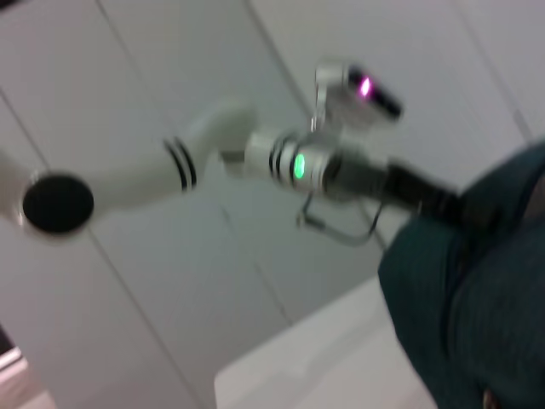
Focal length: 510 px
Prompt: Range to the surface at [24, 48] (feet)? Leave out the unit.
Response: 5.0

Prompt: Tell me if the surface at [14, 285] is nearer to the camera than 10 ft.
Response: yes

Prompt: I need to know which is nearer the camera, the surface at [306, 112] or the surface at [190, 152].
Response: surface at [190, 152]

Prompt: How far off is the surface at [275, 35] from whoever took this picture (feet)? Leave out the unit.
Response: 4.6

